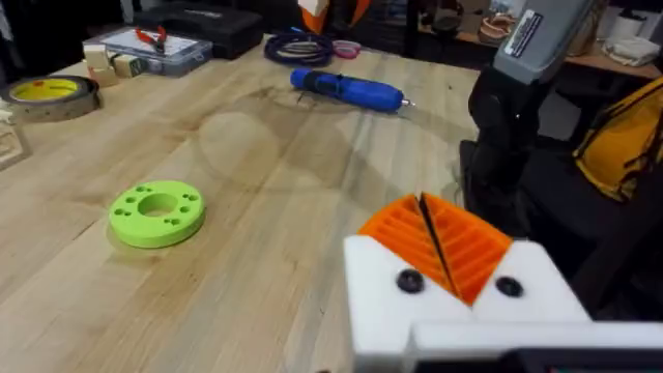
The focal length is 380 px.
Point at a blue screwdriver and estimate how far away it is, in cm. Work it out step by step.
Pixel: (347, 90)
Edges: (290, 79), (413, 103)
Apparent size = √((413 - 290)² + (103 - 79)²) = 125 px
Physical size ≈ 22.8 cm
Distance = focal length × physical size / apparent size = 380 × 22.8 / 125 = 69.3 cm
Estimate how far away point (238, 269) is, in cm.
35.1
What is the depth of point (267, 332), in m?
0.30
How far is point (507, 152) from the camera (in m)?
0.43
